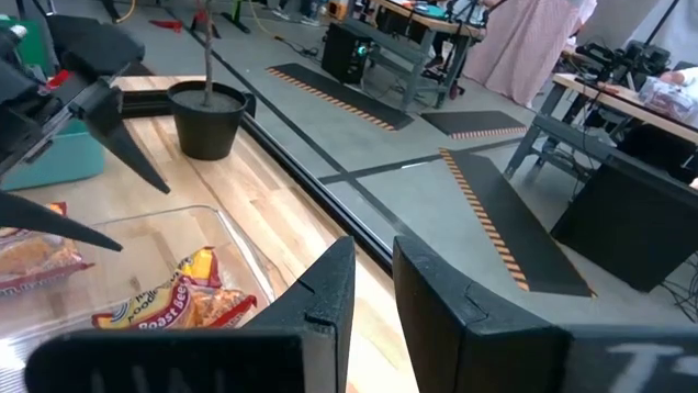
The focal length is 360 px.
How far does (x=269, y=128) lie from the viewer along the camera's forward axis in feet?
7.845

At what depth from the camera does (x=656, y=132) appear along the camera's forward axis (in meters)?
2.280

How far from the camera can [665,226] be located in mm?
1895

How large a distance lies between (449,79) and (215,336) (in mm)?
3734

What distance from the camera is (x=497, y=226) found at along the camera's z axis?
2.178 meters

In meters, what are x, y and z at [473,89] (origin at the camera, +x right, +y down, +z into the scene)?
(1.562, -1.343, 4.498)

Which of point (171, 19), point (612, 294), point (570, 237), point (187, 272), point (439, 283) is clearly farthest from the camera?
point (171, 19)

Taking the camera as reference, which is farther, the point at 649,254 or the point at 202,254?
the point at 649,254

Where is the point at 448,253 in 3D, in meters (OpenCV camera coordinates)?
(0.514, 0.292, 1.868)

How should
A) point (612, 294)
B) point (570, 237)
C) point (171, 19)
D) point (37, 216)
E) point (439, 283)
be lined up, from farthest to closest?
1. point (171, 19)
2. point (570, 237)
3. point (612, 294)
4. point (37, 216)
5. point (439, 283)

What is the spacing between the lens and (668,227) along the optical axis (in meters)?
1.886

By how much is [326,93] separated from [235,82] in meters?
0.763

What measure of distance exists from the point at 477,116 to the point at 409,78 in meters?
0.967

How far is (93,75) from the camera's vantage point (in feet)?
0.740

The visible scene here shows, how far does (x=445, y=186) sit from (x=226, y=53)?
2.333 metres

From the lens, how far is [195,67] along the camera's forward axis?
9.271 ft

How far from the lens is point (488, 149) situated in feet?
10.091

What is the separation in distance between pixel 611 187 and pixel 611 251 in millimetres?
400

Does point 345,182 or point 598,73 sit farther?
point 598,73

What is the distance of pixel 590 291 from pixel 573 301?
19.1cm

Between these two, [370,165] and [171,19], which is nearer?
[370,165]

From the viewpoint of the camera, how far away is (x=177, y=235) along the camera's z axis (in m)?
0.449

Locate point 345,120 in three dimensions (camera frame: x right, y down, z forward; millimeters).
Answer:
(-30, -592, 2793)
